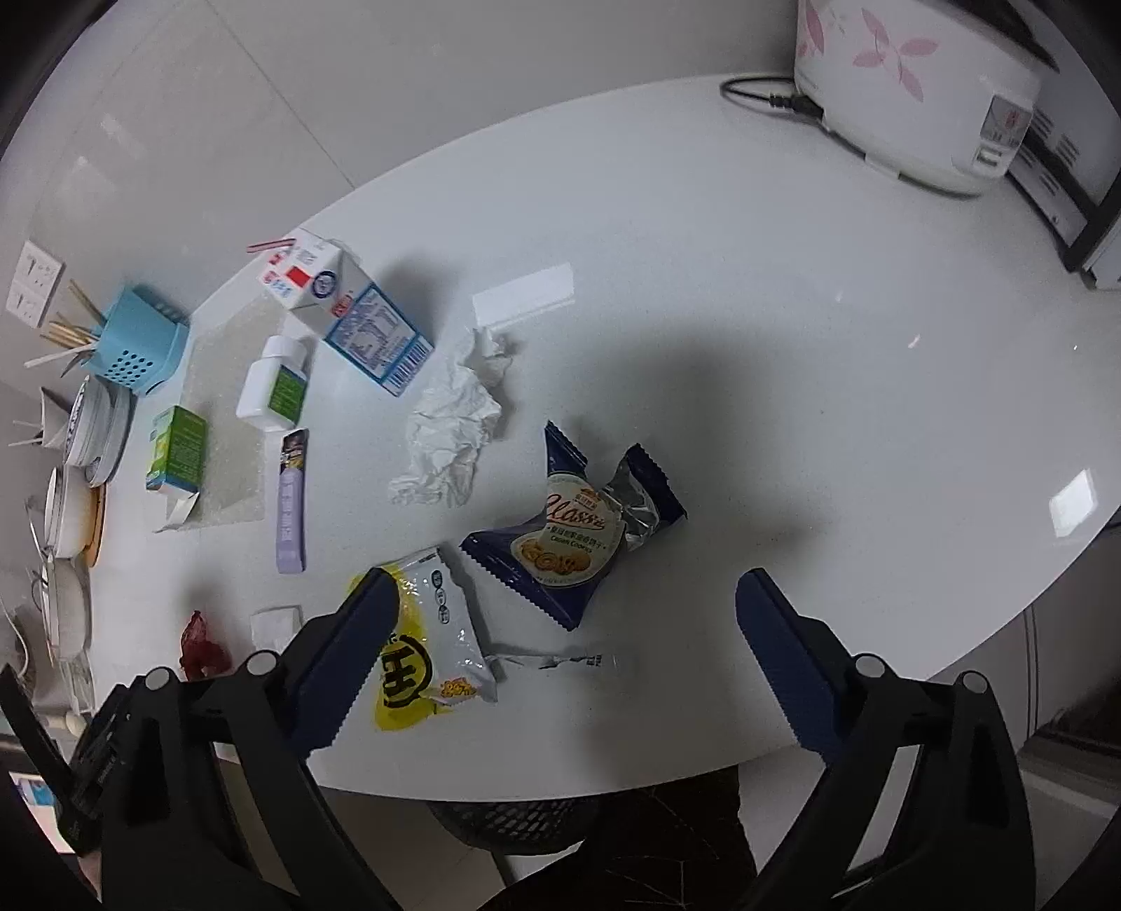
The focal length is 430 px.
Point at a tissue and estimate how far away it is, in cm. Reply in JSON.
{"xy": [453, 422], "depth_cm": 20.7}
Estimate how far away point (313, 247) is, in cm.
17.5
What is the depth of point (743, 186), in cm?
25.6
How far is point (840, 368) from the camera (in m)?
0.207
